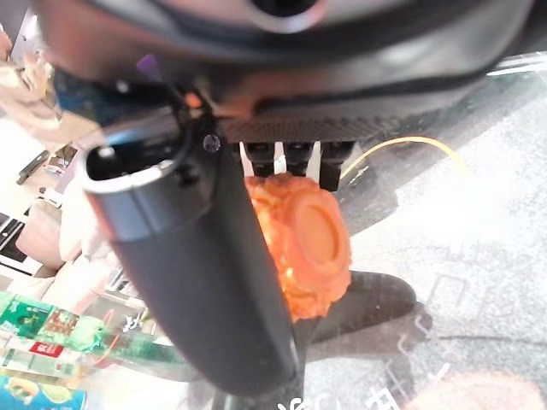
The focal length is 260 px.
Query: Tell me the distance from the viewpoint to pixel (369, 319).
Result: 157 mm
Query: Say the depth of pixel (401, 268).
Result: 161 mm
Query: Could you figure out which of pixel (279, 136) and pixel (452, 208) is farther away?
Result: pixel (452, 208)
